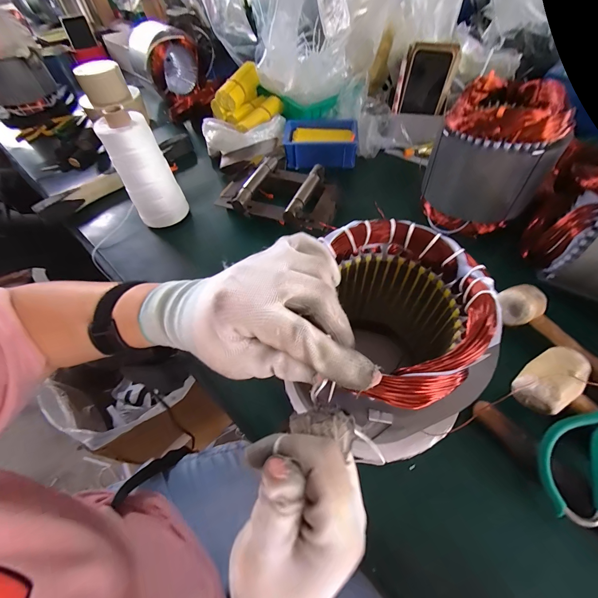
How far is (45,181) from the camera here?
627 mm

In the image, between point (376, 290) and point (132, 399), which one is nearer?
point (376, 290)

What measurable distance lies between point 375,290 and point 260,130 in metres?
0.459

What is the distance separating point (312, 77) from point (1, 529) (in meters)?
0.701

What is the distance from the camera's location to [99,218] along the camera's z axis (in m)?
0.539

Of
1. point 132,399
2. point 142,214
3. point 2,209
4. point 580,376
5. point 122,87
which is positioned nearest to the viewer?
point 580,376

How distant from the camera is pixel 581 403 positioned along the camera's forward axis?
271 millimetres

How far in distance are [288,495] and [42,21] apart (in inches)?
94.17

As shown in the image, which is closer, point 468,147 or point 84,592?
point 84,592

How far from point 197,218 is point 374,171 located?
16.90 inches

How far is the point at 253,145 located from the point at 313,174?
0.156m

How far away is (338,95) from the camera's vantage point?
0.597 metres

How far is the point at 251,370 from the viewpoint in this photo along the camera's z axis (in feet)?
0.607

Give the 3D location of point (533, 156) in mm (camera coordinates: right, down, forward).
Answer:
(286, -173, 344)

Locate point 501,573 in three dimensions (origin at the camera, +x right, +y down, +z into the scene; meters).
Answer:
(0.170, 0.231, 0.238)

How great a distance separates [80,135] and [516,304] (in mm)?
903

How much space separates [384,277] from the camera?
259 mm

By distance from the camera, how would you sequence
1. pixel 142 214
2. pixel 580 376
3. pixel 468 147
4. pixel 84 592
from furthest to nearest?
pixel 142 214
pixel 468 147
pixel 580 376
pixel 84 592

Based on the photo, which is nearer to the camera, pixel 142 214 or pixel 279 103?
pixel 142 214

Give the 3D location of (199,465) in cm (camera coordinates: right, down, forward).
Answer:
(-16.1, 26.9, 45.7)

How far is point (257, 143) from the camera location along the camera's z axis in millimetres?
552

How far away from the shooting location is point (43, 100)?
2.586ft

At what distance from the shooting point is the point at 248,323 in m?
0.160
